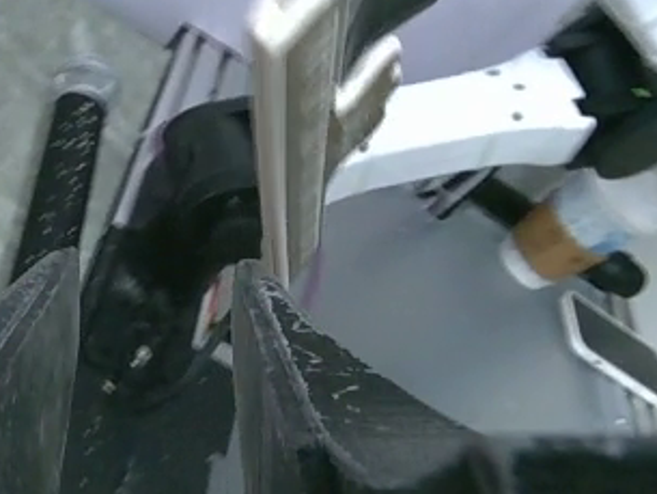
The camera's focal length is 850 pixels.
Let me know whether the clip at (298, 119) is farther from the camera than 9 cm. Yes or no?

Yes.

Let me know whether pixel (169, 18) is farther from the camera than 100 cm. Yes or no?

No.

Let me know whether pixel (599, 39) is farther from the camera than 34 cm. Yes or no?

Yes.

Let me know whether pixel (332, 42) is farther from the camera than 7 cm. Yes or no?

Yes.

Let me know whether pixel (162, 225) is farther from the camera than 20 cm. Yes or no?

Yes.

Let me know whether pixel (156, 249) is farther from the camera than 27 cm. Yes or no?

Yes.

